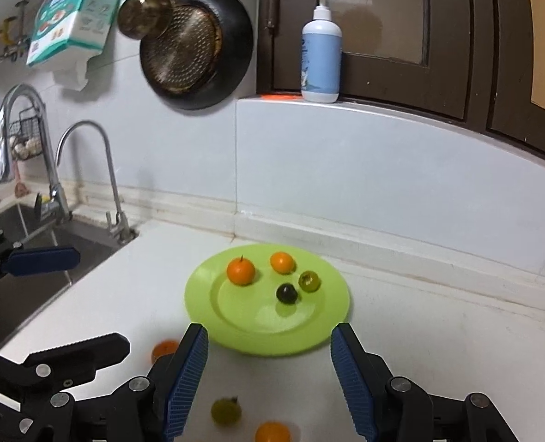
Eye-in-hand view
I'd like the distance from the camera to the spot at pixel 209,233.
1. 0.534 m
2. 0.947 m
1
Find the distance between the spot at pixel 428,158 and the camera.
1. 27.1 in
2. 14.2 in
2
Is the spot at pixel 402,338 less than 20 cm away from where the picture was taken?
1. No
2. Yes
1
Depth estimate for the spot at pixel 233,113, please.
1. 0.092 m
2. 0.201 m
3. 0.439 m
3
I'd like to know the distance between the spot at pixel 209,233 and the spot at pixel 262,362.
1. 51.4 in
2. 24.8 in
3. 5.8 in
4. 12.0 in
4
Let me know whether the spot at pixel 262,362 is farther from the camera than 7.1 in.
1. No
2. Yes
2
